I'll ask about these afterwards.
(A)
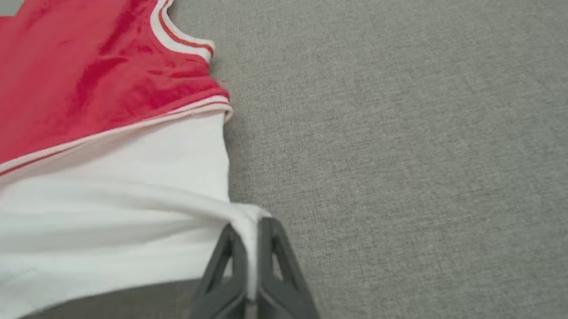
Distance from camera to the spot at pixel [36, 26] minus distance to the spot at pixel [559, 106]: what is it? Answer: The distance from the camera to the spot at pixel [36, 26] exceeds that to the spot at pixel [559, 106] by 9.9 cm.
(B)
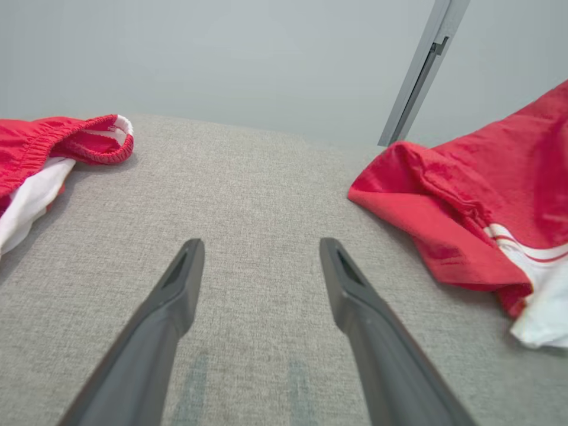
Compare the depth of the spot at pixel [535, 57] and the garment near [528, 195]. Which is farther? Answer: Comparing the spot at pixel [535, 57] with the garment near [528, 195], the object at greater depth is the spot at pixel [535, 57].
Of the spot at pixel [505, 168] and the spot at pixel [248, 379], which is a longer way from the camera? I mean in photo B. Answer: Of the spot at pixel [505, 168] and the spot at pixel [248, 379], the more distant from the viewpoint is the spot at pixel [505, 168].
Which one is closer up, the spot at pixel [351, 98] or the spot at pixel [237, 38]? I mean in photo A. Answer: Of the spot at pixel [351, 98] and the spot at pixel [237, 38], the camera is closer to the spot at pixel [351, 98].
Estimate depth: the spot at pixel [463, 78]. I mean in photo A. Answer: In camera coordinates, the spot at pixel [463, 78] has a depth of 19.8 cm.
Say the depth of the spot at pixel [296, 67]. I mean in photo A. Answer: In camera coordinates, the spot at pixel [296, 67] has a depth of 22.0 cm.
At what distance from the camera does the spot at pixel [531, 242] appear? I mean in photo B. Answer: Relative to the camera, the spot at pixel [531, 242] sits at a depth of 24.0 cm.
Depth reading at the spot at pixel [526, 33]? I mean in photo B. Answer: The camera is separated from the spot at pixel [526, 33] by 56.0 cm.
